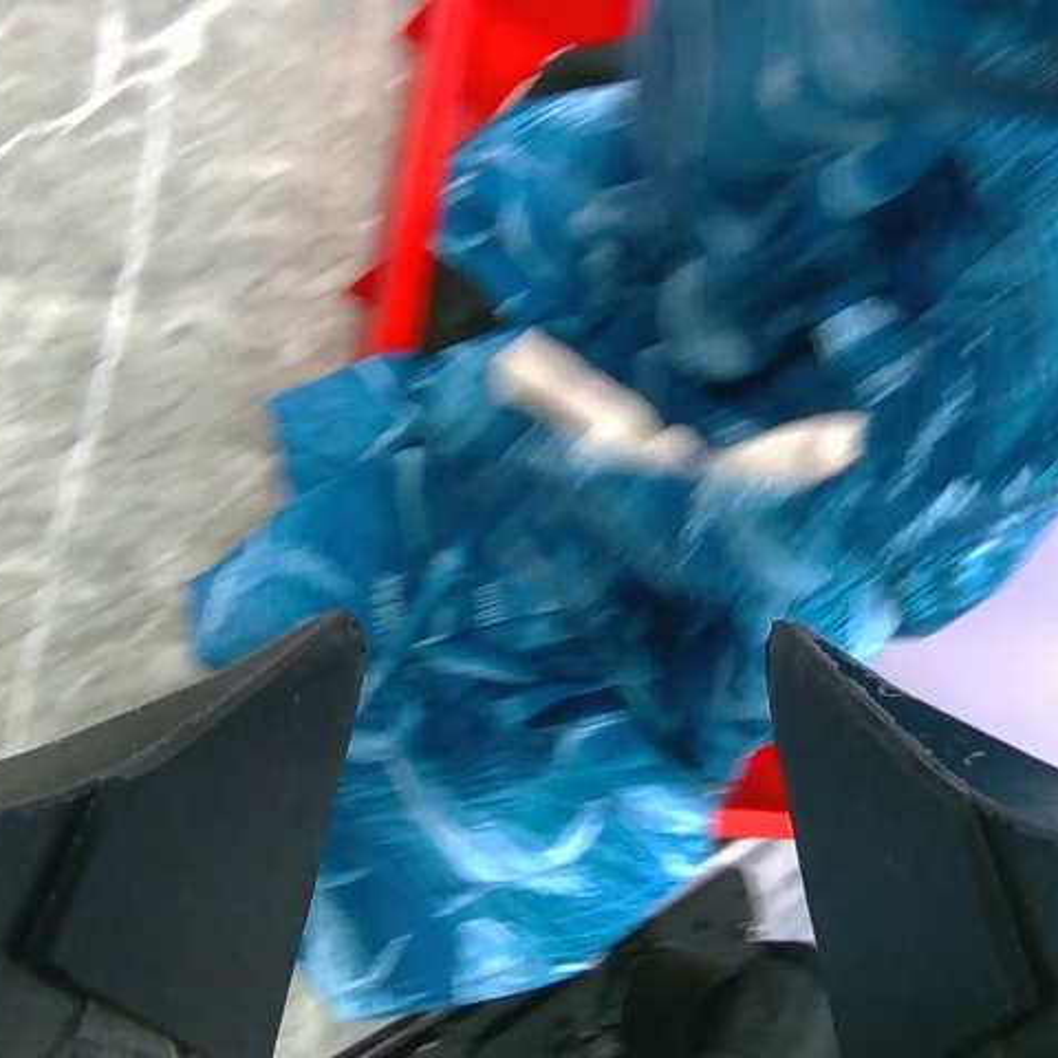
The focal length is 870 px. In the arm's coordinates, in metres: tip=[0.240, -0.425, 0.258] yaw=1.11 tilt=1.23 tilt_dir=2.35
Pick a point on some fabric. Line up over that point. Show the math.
Fabric: at (580, 644)
Where the gripper would land: (145, 677)
Gap right in the picture ≈ 0.111 m
Gap up in the picture ≈ 0.014 m
Picture right, in the arm's axes = (cos(yaw), sin(yaw)) = (cos(1.11), sin(1.11)) = (0.445, 0.896)
Picture up, in the arm's axes = (-sin(yaw), cos(yaw)) = (-0.896, 0.445)
Move = gap right × picture right + gap up × picture up = 0.111 × (0.445, 0.896) + 0.014 × (-0.896, 0.445) = (0.037, 0.106) m
Target = tip + move = (0.240, -0.425) + (0.037, 0.106) = (0.277, -0.319) m
Length of the move = √(0.037² + 0.106²) = 0.112 m
Lined up already (within 0.02 m)? 0.112 ≥ 0.02, so no
